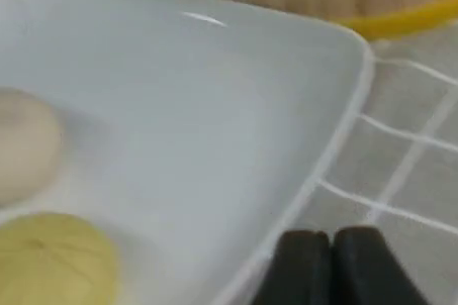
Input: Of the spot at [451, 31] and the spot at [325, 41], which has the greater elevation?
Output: spot at [325, 41]
